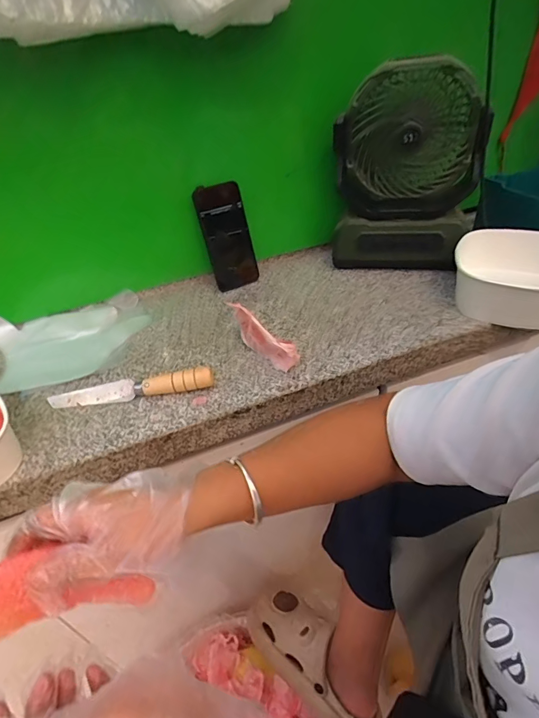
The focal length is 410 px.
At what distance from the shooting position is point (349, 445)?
347 millimetres

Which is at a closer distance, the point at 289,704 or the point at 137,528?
the point at 137,528

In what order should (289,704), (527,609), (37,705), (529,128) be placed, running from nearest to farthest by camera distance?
(527,609) < (37,705) < (289,704) < (529,128)

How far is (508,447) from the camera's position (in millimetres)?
279

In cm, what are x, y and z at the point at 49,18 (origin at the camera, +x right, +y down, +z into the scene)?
(-21.9, -33.9, 40.4)

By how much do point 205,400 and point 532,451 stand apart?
335 millimetres

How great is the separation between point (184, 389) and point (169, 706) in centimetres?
31.5

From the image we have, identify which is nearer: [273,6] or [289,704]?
[273,6]

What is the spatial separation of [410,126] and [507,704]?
2.020 feet

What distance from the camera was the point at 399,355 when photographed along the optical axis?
523 millimetres

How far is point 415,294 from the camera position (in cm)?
61.8

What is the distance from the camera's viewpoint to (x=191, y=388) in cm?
49.7

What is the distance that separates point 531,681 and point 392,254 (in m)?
0.555

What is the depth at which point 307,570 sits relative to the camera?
2.616ft

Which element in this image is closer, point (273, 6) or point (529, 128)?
point (273, 6)

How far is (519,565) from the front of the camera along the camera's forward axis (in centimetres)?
24.5

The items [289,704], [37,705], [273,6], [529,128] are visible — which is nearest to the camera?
[37,705]

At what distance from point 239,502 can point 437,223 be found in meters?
0.529

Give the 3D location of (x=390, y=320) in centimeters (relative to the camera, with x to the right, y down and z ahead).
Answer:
(17.1, -5.4, 57.6)

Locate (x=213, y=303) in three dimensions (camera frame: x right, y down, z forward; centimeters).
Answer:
(-9.1, -9.1, 66.2)

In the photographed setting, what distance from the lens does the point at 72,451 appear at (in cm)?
45.1

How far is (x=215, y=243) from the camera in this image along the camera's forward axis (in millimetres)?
662

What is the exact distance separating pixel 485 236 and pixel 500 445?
0.431 metres
